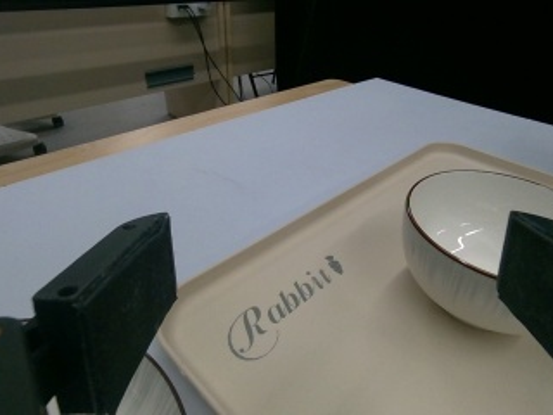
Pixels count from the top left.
### Please report the distance between the lens and the tray at (310, 346).
21.2 centimetres

### Work out how far the point at (215, 101) is from the camera's viewpoint.
165.8 centimetres

### Which is the more distant of the point at (510, 137) and the point at (9, 274)?
the point at (510, 137)

### Give me the range from the camera to the point at (38, 125).
183.9 centimetres

### dist the point at (38, 125) to the point at (510, 137)?
200.7 centimetres

